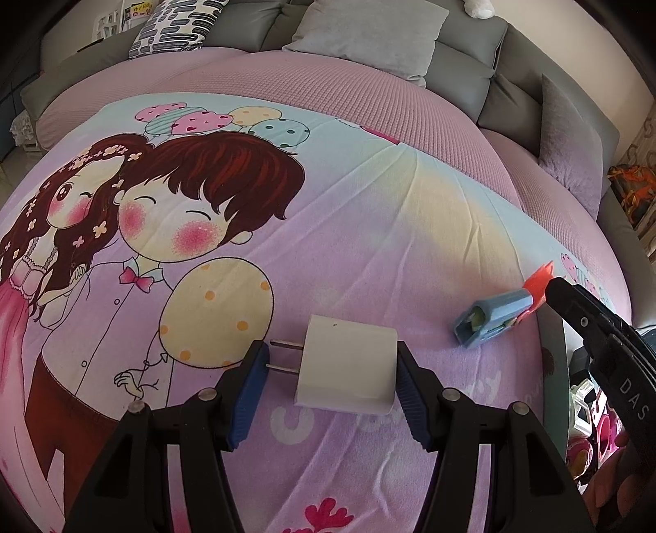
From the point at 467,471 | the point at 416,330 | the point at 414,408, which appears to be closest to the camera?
the point at 467,471

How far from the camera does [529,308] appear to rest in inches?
5.48

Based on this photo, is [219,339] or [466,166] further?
[466,166]

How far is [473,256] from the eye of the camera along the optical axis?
183 mm

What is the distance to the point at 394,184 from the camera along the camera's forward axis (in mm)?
200

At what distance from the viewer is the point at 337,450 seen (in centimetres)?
10.0

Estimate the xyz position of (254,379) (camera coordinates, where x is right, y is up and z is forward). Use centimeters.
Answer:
(-2.8, -3.7, 8.8)

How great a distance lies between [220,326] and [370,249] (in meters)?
0.10

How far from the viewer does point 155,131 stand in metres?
0.17

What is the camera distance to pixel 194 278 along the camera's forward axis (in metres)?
0.13

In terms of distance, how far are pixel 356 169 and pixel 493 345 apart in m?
0.18

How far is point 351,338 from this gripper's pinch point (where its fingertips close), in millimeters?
29

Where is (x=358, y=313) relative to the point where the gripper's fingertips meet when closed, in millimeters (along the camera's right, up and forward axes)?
(18, 18, 7)

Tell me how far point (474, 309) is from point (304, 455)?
0.12m

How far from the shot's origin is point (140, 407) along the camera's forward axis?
57 millimetres

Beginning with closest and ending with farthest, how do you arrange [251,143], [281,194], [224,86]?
[281,194] → [251,143] → [224,86]

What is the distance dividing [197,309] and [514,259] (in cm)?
26.7

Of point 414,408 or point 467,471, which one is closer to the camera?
point 467,471

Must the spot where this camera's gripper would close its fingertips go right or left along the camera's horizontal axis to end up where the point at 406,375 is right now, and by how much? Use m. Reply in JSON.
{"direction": "right", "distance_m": 0.032}

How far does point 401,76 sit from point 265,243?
659mm

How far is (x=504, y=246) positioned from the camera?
202mm

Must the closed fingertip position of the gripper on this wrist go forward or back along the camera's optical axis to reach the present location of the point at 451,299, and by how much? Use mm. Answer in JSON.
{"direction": "forward", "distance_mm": 26}

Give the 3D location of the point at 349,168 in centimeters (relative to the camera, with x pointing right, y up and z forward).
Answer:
(2.0, 9.7, 19.7)

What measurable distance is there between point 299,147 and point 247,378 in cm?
19.1

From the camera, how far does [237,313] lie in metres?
0.12

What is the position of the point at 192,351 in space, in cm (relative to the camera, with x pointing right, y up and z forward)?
(-6.6, -3.4, 10.8)

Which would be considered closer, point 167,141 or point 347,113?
point 167,141
